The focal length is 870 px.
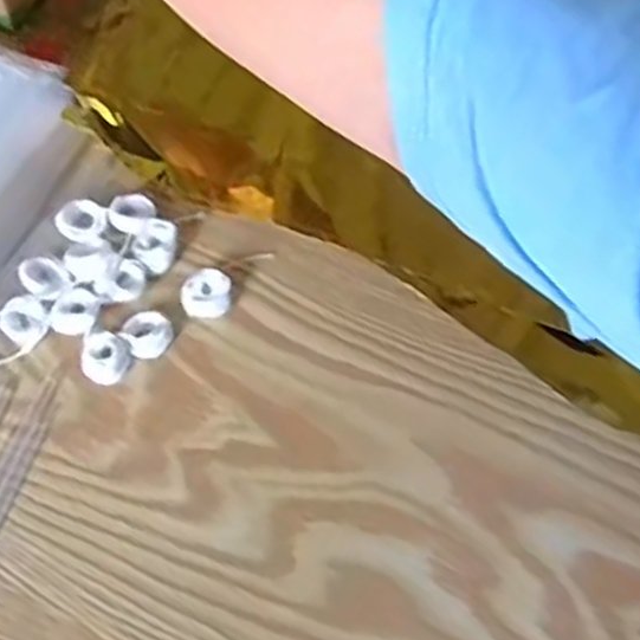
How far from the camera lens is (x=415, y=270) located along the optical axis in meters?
0.406

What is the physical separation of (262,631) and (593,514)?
0.148 meters

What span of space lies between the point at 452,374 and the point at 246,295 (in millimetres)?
100

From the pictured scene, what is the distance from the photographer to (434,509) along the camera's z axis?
364 millimetres

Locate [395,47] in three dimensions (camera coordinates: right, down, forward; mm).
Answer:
(22, -80, 264)

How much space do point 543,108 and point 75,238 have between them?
237 millimetres

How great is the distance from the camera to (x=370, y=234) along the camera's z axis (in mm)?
413

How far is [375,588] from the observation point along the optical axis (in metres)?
0.350

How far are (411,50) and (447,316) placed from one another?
0.537 feet

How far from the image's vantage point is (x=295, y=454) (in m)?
0.369

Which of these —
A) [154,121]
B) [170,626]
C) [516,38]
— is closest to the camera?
[516,38]

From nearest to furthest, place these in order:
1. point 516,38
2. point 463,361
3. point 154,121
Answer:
point 516,38
point 463,361
point 154,121

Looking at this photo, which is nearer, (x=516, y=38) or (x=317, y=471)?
(x=516, y=38)

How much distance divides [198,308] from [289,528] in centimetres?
10.6

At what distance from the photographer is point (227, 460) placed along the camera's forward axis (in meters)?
0.366

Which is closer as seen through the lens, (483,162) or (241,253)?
(483,162)

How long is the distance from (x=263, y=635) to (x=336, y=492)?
0.066 meters

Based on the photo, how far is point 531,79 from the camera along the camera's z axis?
238 mm

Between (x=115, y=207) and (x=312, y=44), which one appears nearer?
(x=312, y=44)

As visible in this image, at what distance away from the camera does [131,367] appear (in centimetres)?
38.2

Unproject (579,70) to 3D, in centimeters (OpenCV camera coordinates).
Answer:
(6.6, -6.4, 23.2)

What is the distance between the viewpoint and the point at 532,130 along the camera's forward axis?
239 millimetres

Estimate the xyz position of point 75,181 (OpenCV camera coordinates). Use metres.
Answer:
(-0.115, -0.065, 0.412)
